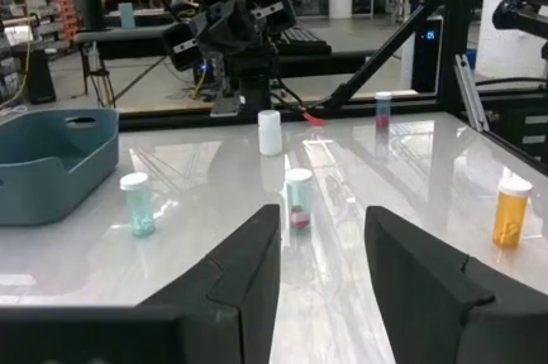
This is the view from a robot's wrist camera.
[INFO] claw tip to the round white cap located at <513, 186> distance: 33.3 centimetres
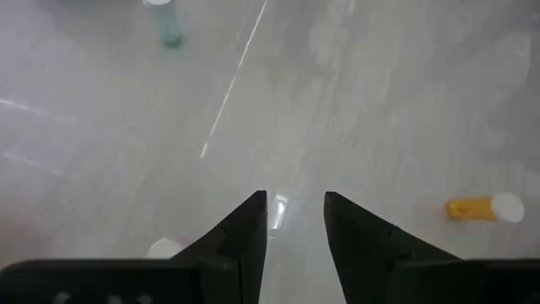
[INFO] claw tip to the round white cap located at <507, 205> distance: 23.2 centimetres
